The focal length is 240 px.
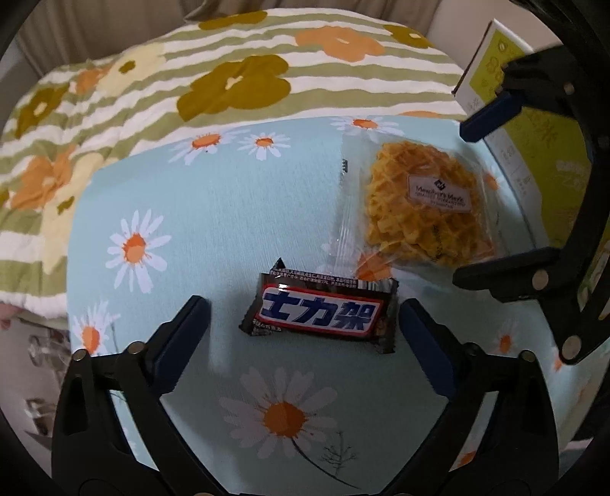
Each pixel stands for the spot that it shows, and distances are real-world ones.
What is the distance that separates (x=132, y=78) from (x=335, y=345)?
84.3cm

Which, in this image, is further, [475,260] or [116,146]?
[116,146]

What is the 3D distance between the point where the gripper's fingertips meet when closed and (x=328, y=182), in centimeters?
7.0

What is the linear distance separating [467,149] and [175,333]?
0.260 meters

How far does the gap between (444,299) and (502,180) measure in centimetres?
15.0

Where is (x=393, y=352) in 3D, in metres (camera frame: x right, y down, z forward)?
(0.047, 0.064, 0.108)

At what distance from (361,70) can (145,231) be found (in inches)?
24.99

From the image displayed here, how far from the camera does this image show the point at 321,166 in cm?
14.9

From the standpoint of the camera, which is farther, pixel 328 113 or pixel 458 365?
pixel 328 113

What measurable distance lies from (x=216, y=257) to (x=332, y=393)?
0.096 meters

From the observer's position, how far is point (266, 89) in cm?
44.0

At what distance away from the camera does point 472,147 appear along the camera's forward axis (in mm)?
179

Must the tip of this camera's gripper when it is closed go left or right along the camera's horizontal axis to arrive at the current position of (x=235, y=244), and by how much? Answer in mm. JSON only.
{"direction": "left", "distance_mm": 39}

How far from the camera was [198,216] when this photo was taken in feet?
0.426

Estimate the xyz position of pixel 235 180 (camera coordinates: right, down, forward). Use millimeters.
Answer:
(-45, -33, 141)

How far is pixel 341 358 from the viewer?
10.8 centimetres

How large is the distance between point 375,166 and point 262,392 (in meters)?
0.142

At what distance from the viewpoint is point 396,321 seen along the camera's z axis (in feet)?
0.367

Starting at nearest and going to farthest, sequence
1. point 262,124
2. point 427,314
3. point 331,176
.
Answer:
1. point 427,314
2. point 331,176
3. point 262,124

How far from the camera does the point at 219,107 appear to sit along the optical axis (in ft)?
1.332

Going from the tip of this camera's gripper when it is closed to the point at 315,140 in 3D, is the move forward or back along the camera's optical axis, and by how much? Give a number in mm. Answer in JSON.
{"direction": "forward", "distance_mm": 29}

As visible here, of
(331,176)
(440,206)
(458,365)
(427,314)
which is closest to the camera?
(458,365)

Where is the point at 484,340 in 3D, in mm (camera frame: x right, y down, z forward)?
(121, 73, 113)

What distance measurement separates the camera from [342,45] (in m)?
0.556

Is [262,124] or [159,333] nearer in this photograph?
[159,333]

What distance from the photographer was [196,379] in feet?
0.317

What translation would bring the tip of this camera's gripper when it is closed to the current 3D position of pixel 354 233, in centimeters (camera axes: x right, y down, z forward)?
(2.8, -3.5, 0.2)
